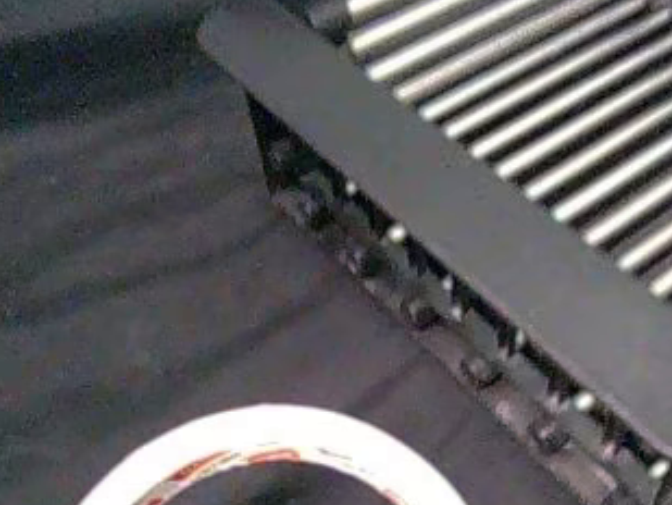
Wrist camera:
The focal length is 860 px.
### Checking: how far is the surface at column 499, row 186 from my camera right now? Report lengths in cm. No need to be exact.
22 cm

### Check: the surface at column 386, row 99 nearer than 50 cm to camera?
yes

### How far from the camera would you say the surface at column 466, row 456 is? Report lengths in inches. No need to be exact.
10 in

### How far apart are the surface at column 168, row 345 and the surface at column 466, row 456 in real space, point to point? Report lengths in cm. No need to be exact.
11 cm

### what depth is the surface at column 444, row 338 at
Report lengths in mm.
289 mm

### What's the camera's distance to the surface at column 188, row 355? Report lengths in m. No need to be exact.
0.31 m

